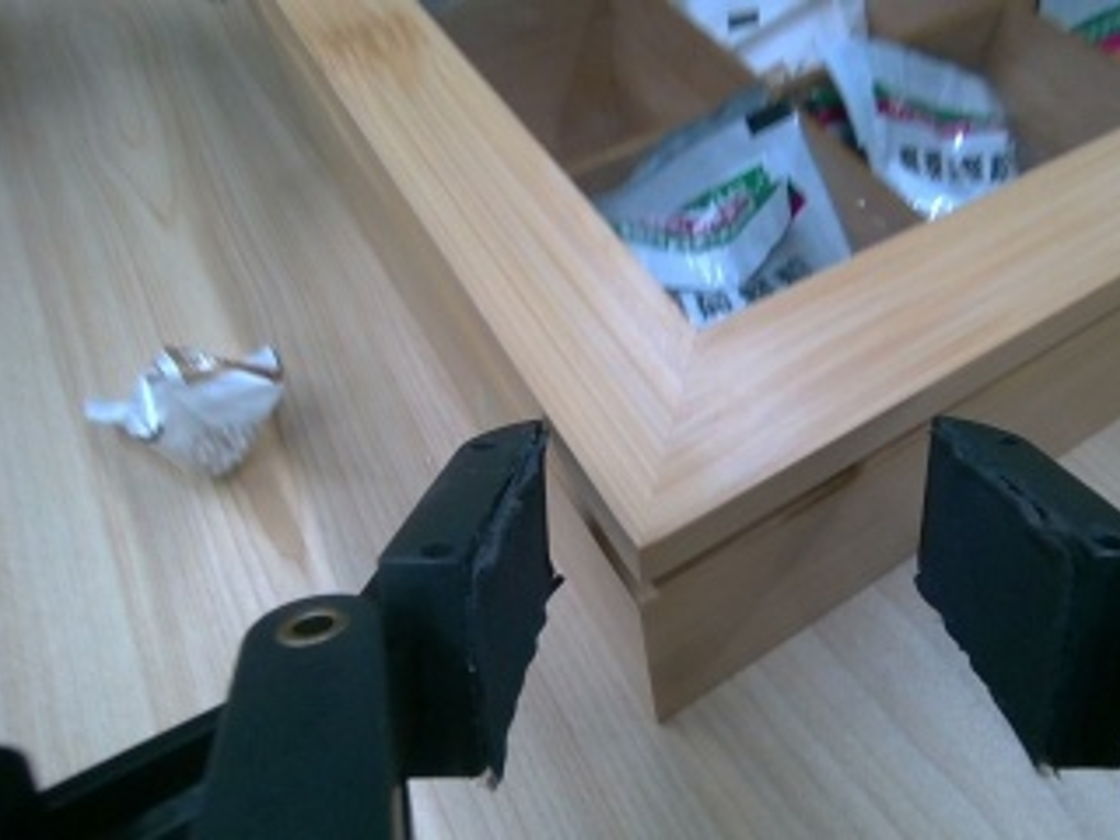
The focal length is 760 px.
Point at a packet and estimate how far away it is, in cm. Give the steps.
Pixel: (197, 407)
Edge pixels: (183, 348), (183, 463)
Apparent size = 463 - 348 = 115 px
Real size ≈ 2.7 cm
Depth = focal length · real size / apparent size = 760 · 2.7 / 115 = 17.8 cm
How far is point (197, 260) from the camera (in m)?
0.242
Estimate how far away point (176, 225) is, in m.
0.251
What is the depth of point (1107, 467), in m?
0.196
